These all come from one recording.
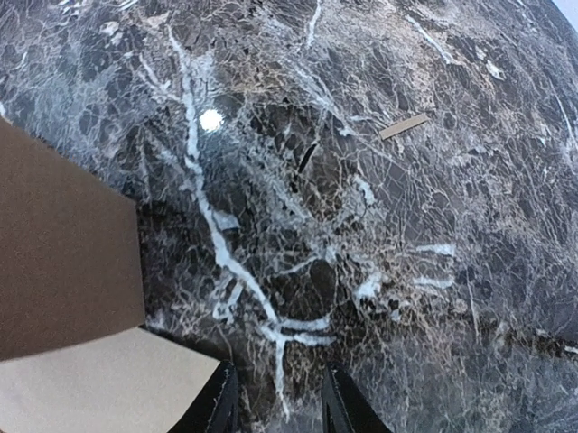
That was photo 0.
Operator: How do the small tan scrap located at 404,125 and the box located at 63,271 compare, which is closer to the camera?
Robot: the box
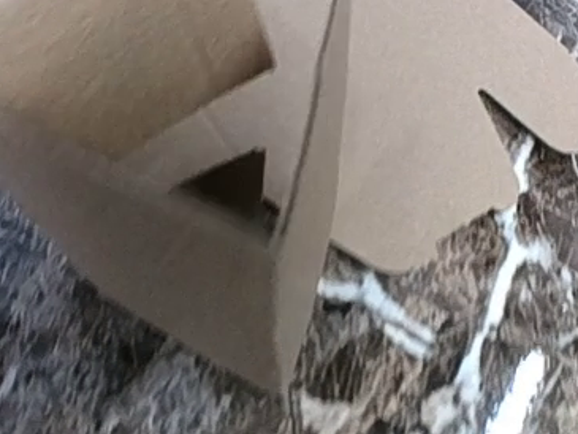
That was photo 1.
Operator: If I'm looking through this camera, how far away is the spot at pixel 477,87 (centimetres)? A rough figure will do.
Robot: 21 cm
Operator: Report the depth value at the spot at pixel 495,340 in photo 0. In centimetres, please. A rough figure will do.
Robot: 14 cm
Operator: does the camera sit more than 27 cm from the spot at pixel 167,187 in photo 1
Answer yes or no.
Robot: no
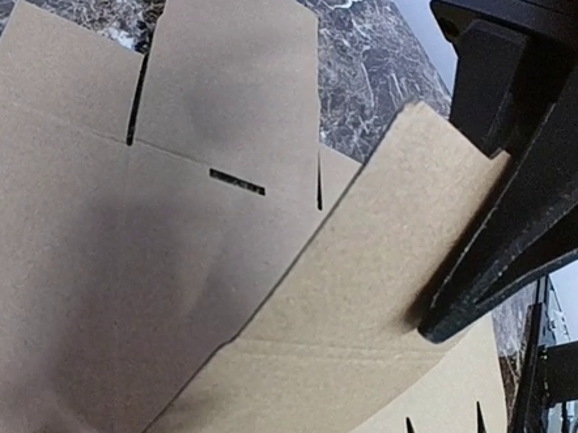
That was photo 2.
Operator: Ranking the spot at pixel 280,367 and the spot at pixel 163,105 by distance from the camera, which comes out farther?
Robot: the spot at pixel 163,105
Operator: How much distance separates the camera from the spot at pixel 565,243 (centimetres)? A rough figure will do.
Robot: 11 cm
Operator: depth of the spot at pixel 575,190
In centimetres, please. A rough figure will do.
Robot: 8 cm
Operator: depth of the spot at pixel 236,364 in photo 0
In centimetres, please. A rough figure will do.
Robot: 14 cm
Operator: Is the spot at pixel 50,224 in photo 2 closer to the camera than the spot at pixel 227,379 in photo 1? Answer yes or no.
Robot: yes
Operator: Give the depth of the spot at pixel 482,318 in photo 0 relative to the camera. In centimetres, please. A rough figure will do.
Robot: 14 cm
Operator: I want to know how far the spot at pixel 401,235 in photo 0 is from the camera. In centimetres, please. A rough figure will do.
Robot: 14 cm
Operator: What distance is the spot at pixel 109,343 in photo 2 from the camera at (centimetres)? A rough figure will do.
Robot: 12 cm
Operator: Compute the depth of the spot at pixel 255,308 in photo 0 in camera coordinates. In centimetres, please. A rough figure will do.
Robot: 14 cm
